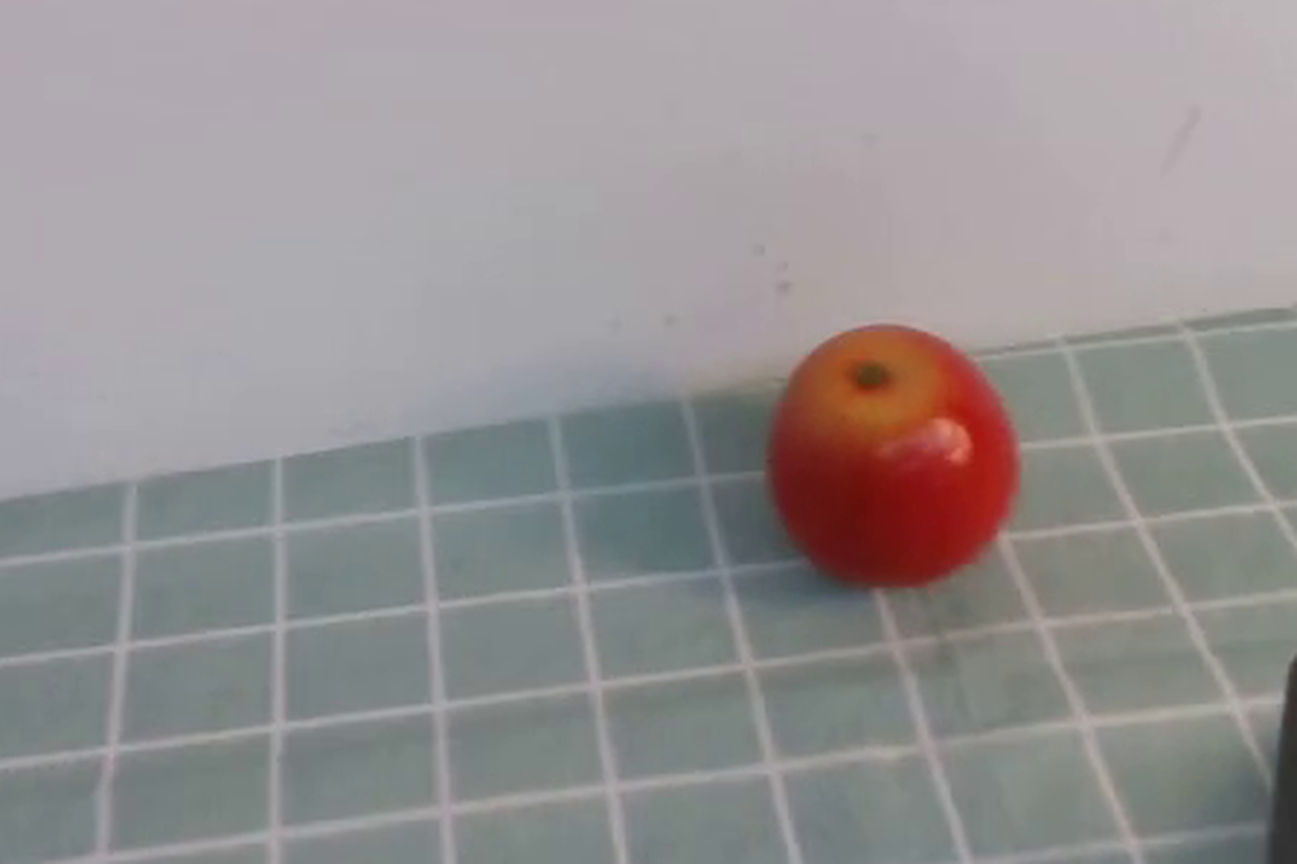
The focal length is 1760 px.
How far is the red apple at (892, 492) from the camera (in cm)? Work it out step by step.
Physical span ~ 8.5 cm
Opposite edges: (892, 327), (892, 583)
Span in pixels = 583 - 327 = 256 px
Distance = focal length * physical span / span in pixels = 1760 * 8.5 / 256 = 58.4 cm
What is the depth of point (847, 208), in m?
0.621
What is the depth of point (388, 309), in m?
0.606
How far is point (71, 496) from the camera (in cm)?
63.4
